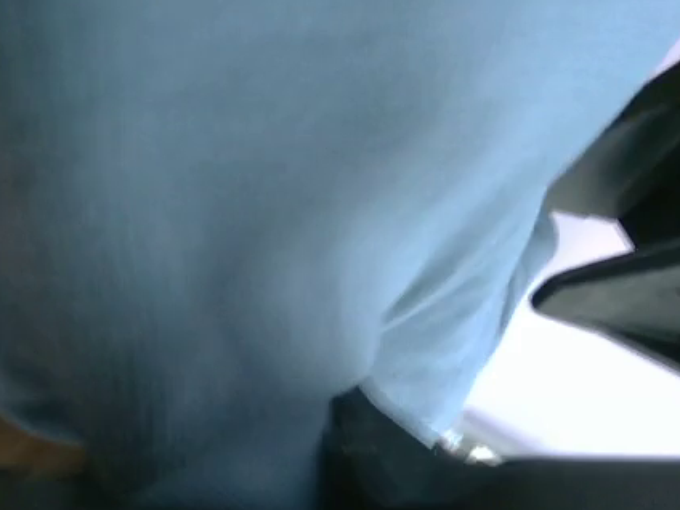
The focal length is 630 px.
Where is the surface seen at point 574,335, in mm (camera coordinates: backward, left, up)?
(-852, -309, -108)

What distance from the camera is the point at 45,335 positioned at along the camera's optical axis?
0.08m

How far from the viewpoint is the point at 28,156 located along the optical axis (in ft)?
0.23

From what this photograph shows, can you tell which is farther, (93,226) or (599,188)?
(599,188)

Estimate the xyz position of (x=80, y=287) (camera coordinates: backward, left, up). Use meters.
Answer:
(-0.076, 0.032, -0.004)

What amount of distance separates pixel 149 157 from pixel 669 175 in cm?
23.0

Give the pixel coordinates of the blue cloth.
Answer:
[242,212]

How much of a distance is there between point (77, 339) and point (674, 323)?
19.0 cm

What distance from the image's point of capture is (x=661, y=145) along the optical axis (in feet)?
0.78

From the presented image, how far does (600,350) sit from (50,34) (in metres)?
0.87

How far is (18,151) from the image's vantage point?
0.231 ft

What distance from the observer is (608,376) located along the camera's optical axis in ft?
2.80

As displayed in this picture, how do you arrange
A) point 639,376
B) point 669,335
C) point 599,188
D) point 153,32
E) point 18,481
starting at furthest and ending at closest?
1. point 639,376
2. point 599,188
3. point 669,335
4. point 153,32
5. point 18,481

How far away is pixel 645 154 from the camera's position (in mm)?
239

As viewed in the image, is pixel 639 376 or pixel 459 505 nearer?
pixel 459 505

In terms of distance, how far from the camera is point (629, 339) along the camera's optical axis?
0.21m

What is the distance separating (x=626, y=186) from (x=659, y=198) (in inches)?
0.58

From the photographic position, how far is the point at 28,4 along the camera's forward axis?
6.5 centimetres
